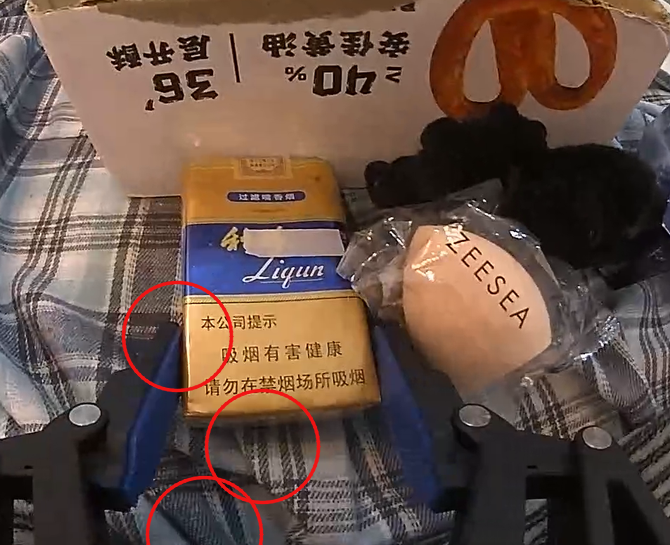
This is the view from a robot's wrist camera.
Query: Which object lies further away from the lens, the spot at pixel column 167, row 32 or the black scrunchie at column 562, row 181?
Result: The black scrunchie at column 562, row 181, by depth.
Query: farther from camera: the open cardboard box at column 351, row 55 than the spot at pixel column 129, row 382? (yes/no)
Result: Yes.
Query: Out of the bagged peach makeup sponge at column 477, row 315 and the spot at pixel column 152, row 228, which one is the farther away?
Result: That would be the spot at pixel column 152, row 228.
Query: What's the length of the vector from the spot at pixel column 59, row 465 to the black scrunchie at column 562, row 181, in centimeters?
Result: Just about 14.1 centimetres.
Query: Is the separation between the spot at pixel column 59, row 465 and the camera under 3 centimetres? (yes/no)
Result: No.
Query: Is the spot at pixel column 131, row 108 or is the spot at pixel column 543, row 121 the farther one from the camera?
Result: The farther one is the spot at pixel column 543, row 121.
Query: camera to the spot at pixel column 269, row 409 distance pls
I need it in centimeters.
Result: It's roughly 10.6 centimetres from the lens.
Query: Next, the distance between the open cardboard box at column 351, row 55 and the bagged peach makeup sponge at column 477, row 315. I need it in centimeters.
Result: Straight line: 7.7 centimetres.
